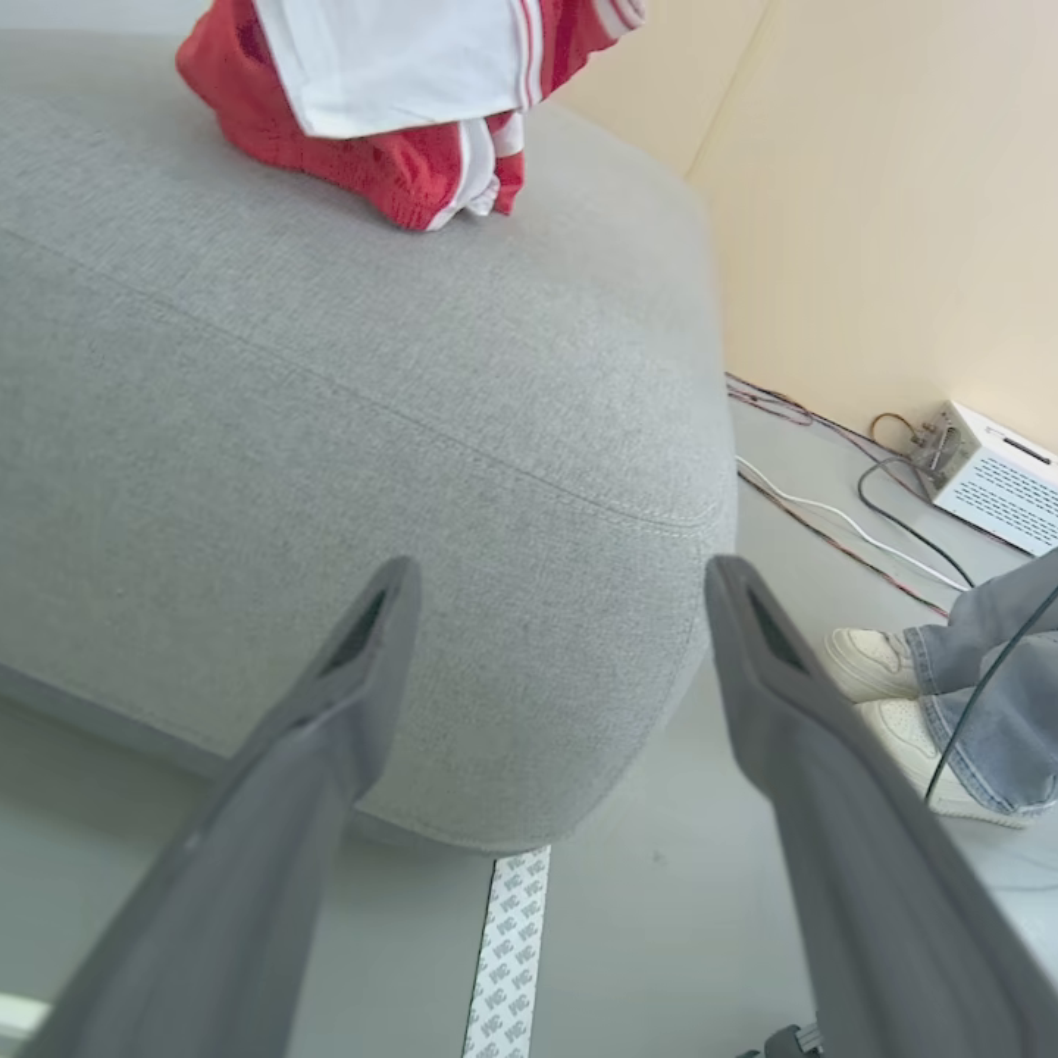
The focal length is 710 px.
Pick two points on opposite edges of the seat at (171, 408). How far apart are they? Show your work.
Physical size ≈ 34.4 cm
Edge pixels: (108, 737), (223, 142)
Size in the image = √((223 − 108)² + (737 − 142)²) = 606 px
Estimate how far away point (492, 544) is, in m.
0.334
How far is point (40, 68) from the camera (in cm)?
37.0
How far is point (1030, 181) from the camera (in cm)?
129.9
